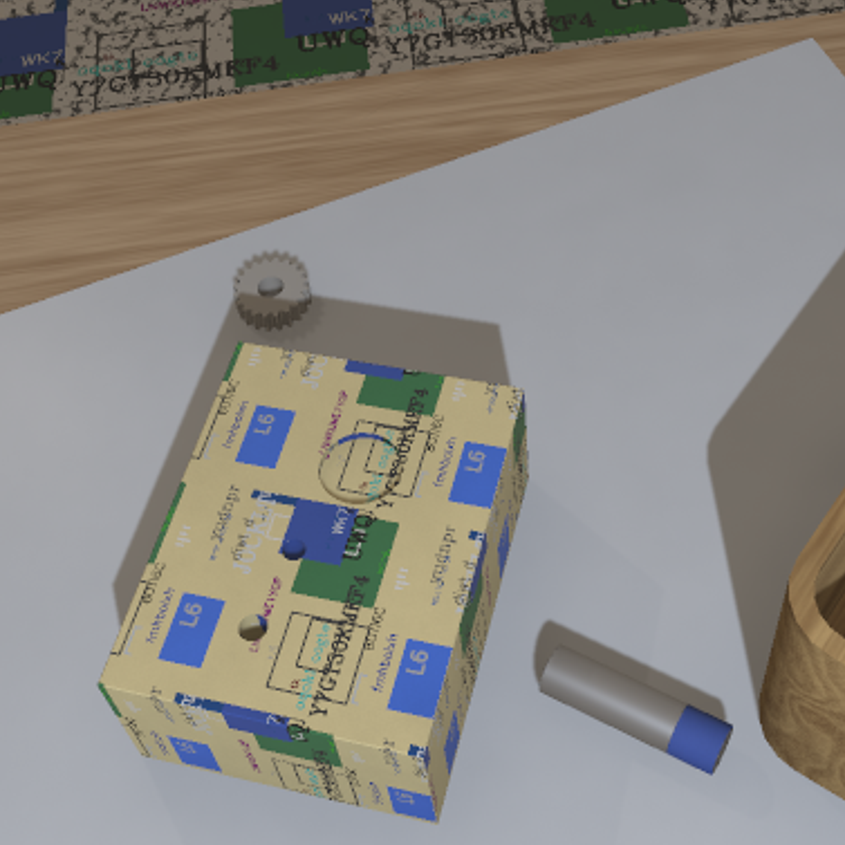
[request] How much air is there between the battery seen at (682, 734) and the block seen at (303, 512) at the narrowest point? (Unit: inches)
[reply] Approximately 0.9 in.
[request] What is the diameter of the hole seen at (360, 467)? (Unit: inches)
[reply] Approximately 1.2 in.
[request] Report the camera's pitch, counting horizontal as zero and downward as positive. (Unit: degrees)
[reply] Approximately 55°.
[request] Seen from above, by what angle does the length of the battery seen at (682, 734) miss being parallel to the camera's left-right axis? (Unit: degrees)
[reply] Approximately 30°.
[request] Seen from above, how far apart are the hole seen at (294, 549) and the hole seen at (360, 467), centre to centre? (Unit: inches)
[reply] Approximately 1.5 in.
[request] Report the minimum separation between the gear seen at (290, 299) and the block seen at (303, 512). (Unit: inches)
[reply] Approximately 2.0 in.
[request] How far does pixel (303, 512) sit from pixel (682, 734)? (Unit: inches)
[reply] Approximately 5.8 in.
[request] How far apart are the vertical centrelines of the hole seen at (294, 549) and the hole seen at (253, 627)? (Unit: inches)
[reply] Approximately 1.2 in.
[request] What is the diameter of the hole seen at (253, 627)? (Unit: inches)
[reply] Approximately 0.4 in.
